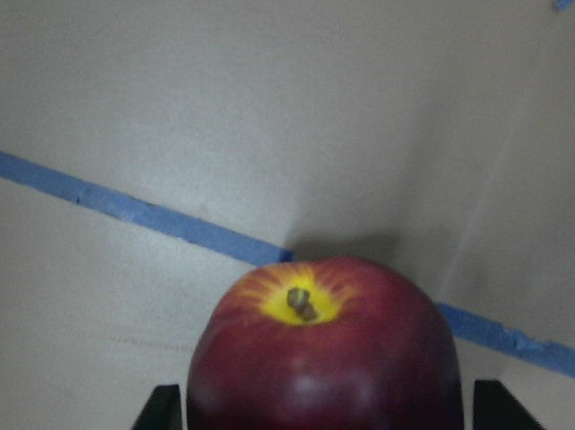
the spot at column 200, row 194 range from camera (centimeters)	16.8
the spot at column 20, row 221 camera depth (centimeters)	18.7
depth reading for the spot at column 557, row 366 (centimeters)	15.8
the spot at column 96, row 176 depth value (centimeters)	17.5
the spot at column 540, row 266 observed depth (centimeters)	15.1
